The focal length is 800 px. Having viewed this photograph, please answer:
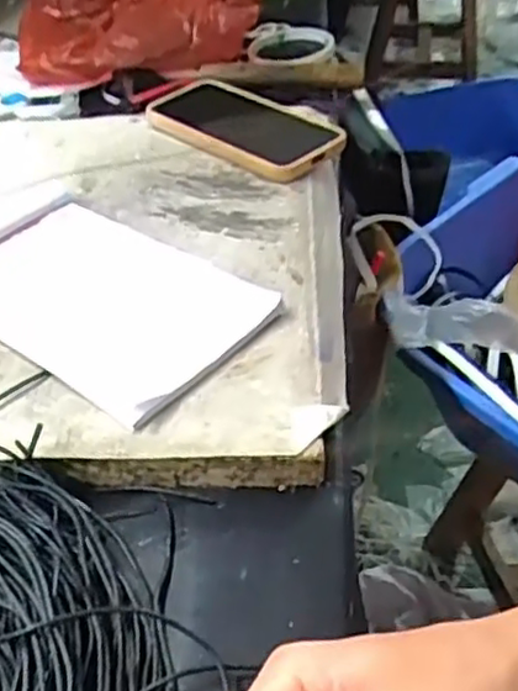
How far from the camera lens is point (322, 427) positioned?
42.6 cm

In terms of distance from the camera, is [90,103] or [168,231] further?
[90,103]

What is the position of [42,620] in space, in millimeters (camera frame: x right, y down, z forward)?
(-93, 118, 329)

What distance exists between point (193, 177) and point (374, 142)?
26.7cm

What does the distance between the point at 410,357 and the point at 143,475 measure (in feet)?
0.959

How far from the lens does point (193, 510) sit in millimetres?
413

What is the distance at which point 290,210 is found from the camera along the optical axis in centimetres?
58.4

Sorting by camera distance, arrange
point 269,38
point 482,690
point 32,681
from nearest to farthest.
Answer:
point 482,690 → point 32,681 → point 269,38

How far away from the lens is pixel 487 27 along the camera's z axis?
2.376 m

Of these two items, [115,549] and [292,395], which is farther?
[292,395]

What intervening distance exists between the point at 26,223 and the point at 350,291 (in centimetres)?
25.7

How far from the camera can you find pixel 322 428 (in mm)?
426

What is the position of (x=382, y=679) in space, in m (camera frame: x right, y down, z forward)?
(0.037, 0.101, 0.236)

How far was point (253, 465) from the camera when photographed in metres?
0.415

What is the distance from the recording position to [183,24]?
800mm

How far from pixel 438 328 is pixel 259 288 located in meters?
0.219

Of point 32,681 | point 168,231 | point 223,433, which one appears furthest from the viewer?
point 168,231

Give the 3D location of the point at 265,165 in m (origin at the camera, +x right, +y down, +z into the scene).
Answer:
(0.004, -0.131, 0.612)

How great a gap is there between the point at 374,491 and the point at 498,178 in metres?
0.618

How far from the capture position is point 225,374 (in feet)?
1.490

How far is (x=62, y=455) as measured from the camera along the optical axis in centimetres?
41.1

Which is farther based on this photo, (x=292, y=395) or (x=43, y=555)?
(x=292, y=395)

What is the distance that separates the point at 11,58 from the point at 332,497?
0.644 meters
